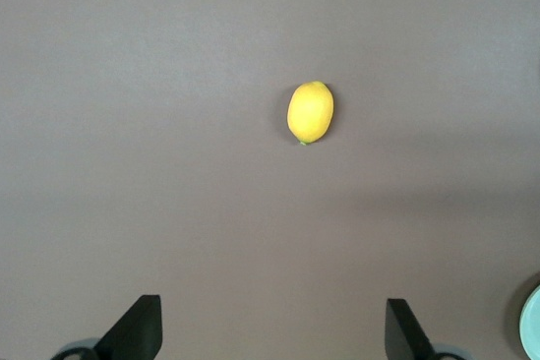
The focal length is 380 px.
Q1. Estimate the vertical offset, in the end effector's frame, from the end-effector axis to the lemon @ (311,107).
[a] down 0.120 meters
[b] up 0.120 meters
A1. [b]

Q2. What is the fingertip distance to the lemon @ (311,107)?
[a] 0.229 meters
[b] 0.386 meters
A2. [b]

